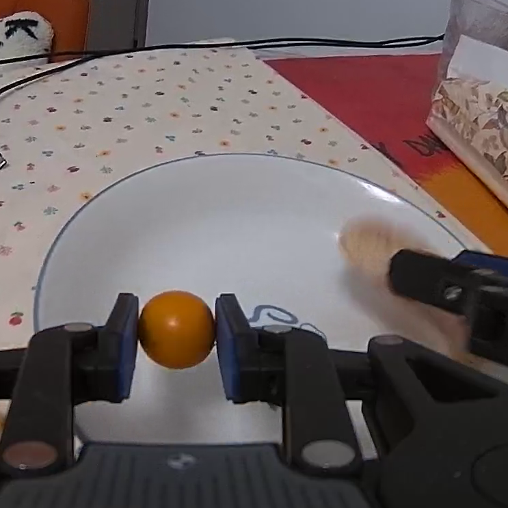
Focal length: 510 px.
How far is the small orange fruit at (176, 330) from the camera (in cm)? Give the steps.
Actual size ≈ 2.3 cm
Endpoints: (176, 290), (176, 368)
Apparent size = 368 - 290 = 78 px
Depth = focal length * actual size / apparent size = 510 * 2.3 / 78 = 15.0 cm
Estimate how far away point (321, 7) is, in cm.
105.3
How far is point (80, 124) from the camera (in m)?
0.371
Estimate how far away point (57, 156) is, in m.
0.333
